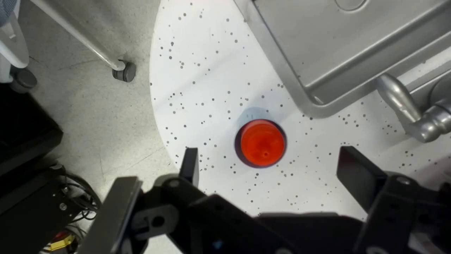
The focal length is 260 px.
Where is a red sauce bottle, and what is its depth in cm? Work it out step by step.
Location: (263, 142)
Edge pixels: (261, 119), (261, 167)
Span in the image = 167 - 119 = 48 px
Real span: about 3.9 cm
Distance from the camera = focal length * real span / span in the image = 260 * 3.9 / 48 = 21.1 cm
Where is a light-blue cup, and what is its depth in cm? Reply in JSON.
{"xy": [254, 113], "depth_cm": 28.1}
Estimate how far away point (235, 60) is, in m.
0.27
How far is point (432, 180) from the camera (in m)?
0.29
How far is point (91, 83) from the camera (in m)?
0.85
